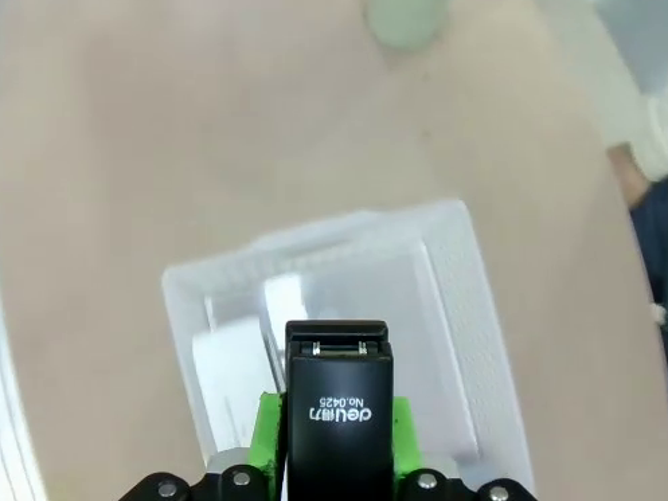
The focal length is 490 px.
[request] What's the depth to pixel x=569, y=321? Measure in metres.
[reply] 0.40
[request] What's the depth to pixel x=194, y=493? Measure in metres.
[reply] 0.10
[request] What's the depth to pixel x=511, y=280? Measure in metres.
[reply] 0.40
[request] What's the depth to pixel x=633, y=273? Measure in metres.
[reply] 0.42
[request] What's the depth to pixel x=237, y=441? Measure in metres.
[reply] 0.29
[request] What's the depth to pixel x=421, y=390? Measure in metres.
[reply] 0.38
